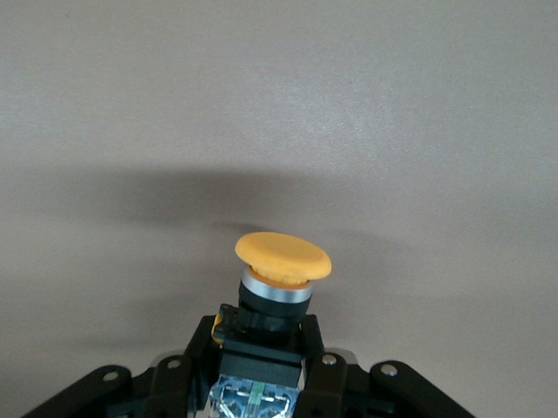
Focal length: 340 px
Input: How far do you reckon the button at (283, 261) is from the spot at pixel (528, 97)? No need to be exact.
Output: ~17 cm
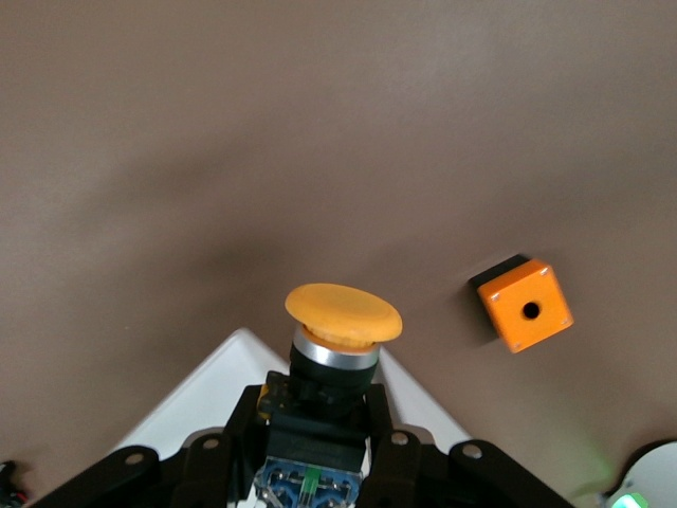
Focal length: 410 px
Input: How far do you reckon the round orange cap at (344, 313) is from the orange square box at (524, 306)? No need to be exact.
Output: ~37 cm
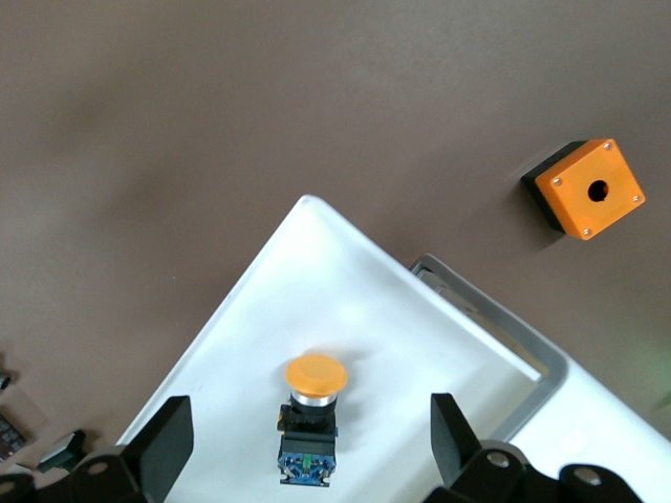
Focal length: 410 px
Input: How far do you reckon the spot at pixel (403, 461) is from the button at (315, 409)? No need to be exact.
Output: ~9 cm
